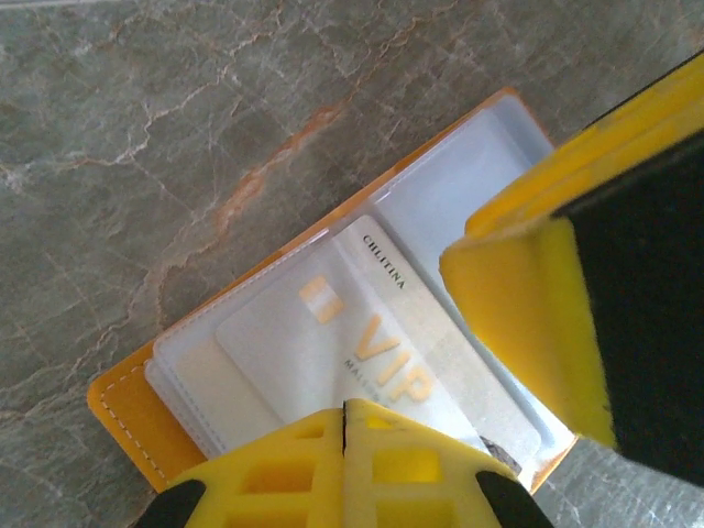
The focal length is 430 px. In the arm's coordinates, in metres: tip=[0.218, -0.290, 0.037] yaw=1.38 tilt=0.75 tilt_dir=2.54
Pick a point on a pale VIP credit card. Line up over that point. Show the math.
Pale VIP credit card: at (369, 347)
Spot straight below the gripper: (320, 412)
Error right in the picture ≈ 0.010 m
Error up in the picture ≈ 0.017 m
Picture right, in the arm's axes = (cos(yaw), sin(yaw)) = (cos(1.38), sin(1.38)) = (0.190, 0.982)
Picture up, in the arm's axes = (-sin(yaw), cos(yaw)) = (-0.982, 0.190)
Move = error right × picture right + error up × picture up = 0.010 × (0.190, 0.982) + 0.017 × (-0.982, 0.190) = (-0.015, 0.013) m
New position = tip + move = (0.218, -0.290) + (-0.015, 0.013) = (0.203, -0.277) m
Distance to move = √((-0.015)² + 0.013²) = 0.01985 m
Lined up before moving (within 0.02 m)? 0.01985 < 0.02, so yes
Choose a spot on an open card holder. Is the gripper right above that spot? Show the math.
Open card holder: at (119, 402)
Spot straight below the gripper: (320, 412)
Error right in the picture ≈ -0.050 m
Error up in the picture ≈ 0.005 m
Picture right, in the arm's axes = (cos(yaw), sin(yaw)) = (cos(1.38), sin(1.38)) = (0.190, 0.982)
Picture up, in the arm's axes = (-sin(yaw), cos(yaw)) = (-0.982, 0.190)
Move = error right × picture right + error up × picture up = -0.050 × (0.190, 0.982) + 0.005 × (-0.982, 0.190) = (-0.014, -0.048) m
New position = tip + move = (0.218, -0.290) + (-0.014, -0.048) = (0.204, -0.338) m
Distance to move = √((-0.014)² + (-0.048)²) = 0.050 m
Lined up (within 0.02 m)? 0.050 ≥ 0.02, so no
